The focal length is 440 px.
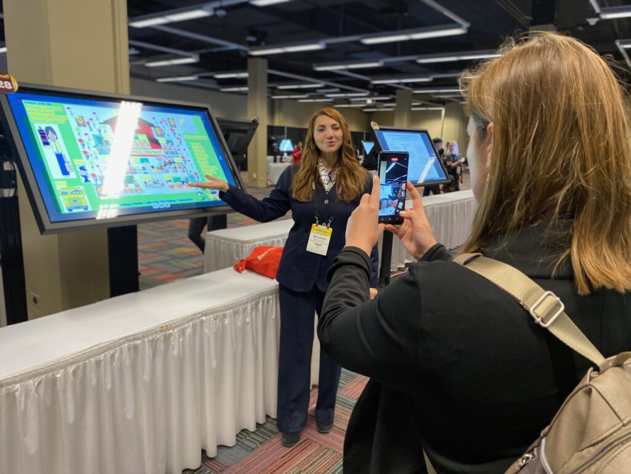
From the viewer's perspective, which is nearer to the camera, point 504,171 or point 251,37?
point 504,171

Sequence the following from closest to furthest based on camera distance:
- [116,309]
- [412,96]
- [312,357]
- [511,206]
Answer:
[511,206] < [116,309] < [312,357] < [412,96]

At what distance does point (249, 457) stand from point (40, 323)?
3.13 ft

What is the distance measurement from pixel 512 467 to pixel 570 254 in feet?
0.89

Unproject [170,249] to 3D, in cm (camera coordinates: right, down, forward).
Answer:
(-170, 14, 518)

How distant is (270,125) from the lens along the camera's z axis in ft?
64.5

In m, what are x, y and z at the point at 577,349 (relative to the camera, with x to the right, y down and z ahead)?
(0.30, 0.13, 0.51)

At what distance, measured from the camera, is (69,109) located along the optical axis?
1.50m

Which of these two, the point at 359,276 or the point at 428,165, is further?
the point at 428,165

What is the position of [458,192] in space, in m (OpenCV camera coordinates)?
(1.88, -0.59, 5.84)

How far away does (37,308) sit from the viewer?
210 cm

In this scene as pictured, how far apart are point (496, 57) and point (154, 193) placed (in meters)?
1.34

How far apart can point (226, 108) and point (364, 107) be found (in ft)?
26.4

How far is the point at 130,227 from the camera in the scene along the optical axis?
188 centimetres

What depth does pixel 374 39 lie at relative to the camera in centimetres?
795

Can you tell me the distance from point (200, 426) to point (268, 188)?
9.89m

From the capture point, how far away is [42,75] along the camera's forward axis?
1.83m

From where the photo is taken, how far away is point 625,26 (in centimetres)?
708

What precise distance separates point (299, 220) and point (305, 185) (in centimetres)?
14

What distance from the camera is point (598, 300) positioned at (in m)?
0.55

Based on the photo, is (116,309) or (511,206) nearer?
(511,206)

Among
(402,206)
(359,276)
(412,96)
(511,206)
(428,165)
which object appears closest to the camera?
(511,206)

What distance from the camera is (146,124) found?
171 cm
